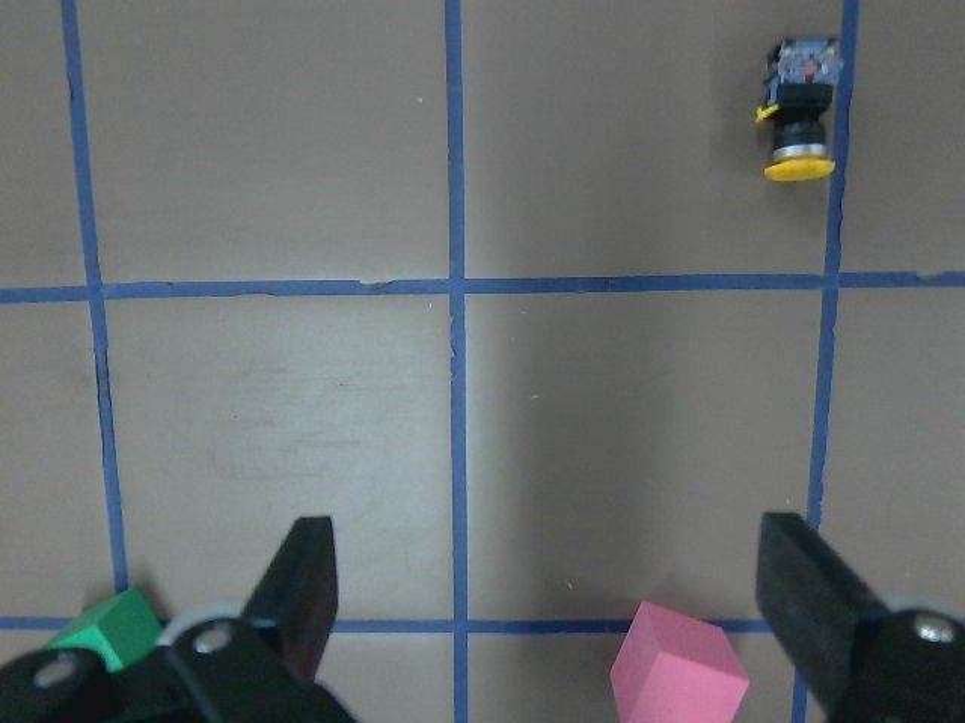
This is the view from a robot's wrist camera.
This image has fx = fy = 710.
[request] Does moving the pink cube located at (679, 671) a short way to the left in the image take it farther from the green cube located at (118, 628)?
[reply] No.
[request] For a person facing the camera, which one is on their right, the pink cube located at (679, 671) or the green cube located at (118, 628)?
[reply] The green cube.
